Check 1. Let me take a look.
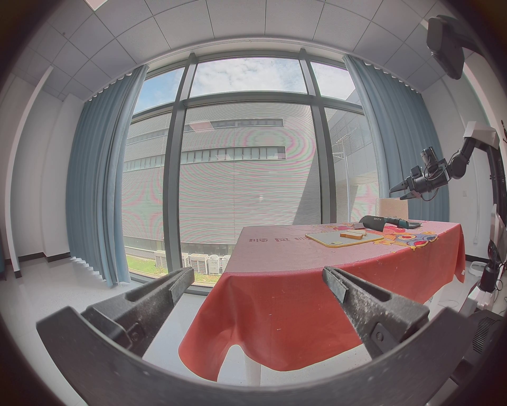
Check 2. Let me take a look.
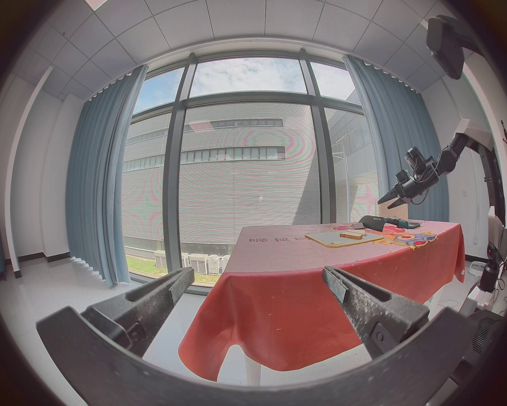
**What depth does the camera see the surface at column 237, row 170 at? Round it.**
~126 centimeters

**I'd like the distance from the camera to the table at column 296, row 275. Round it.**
~22 centimeters

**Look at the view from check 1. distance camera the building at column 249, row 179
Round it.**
~126 centimeters

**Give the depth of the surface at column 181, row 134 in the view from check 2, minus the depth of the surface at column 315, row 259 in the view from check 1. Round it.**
96 centimeters

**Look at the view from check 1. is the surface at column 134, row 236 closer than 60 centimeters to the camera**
No

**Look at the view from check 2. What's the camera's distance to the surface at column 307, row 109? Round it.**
~126 centimeters

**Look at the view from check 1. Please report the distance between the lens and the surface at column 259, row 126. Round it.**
~126 centimeters

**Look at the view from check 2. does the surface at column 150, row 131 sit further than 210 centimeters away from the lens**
No

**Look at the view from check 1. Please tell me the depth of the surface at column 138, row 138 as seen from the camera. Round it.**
~123 centimeters

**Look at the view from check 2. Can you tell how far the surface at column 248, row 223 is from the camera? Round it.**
~125 centimeters

